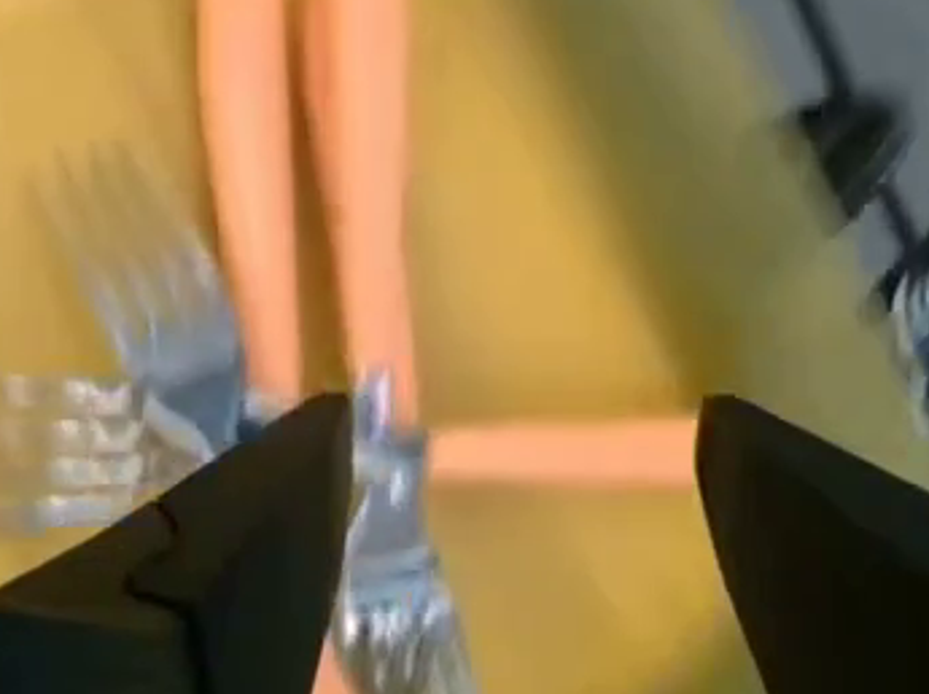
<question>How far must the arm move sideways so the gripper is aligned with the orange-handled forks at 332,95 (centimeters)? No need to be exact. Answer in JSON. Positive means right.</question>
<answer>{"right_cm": -4}</answer>
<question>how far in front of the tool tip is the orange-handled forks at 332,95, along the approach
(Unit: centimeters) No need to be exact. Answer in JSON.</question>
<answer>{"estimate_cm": 10}</answer>
